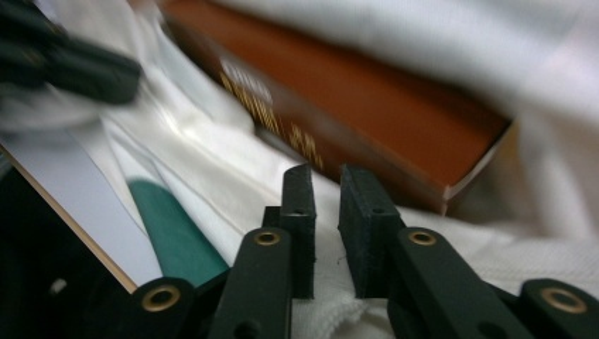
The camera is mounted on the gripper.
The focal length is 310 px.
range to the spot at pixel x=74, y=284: 24.5 cm
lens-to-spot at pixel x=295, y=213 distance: 7.5 cm
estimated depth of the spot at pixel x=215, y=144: 16.7 cm
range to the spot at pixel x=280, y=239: 6.8 cm
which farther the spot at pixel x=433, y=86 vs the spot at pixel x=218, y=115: the spot at pixel x=218, y=115
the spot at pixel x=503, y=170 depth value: 11.8 cm
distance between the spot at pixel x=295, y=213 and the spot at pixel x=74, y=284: 26.0 cm
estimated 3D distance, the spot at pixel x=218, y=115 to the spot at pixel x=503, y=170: 14.4 cm
